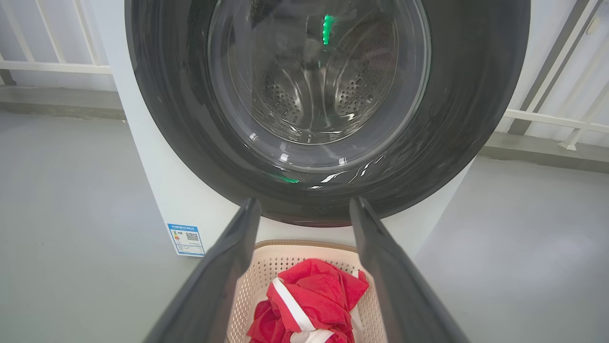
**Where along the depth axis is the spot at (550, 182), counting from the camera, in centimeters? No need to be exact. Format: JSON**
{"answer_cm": 124}

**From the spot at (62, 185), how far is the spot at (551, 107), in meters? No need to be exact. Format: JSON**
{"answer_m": 2.15}

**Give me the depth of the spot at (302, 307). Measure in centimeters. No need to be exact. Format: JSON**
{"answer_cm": 42}

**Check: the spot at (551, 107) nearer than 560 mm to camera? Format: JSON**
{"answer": false}

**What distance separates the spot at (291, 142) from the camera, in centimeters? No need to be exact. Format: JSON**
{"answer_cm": 45}

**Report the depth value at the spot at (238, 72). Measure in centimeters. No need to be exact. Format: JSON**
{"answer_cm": 36}

